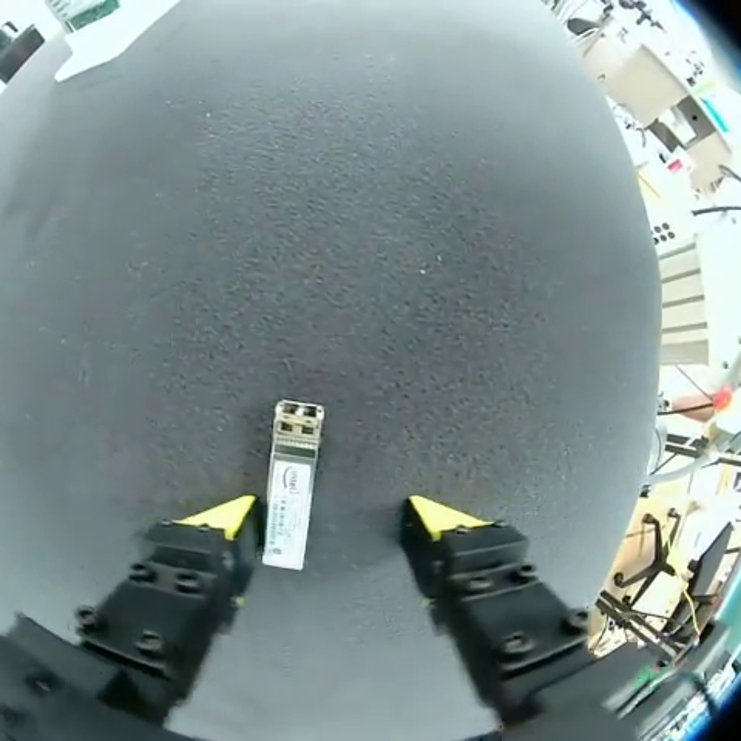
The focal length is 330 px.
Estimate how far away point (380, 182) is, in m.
0.102
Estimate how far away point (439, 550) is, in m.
0.072
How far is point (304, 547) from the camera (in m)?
0.097
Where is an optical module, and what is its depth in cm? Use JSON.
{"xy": [287, 487], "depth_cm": 9.2}
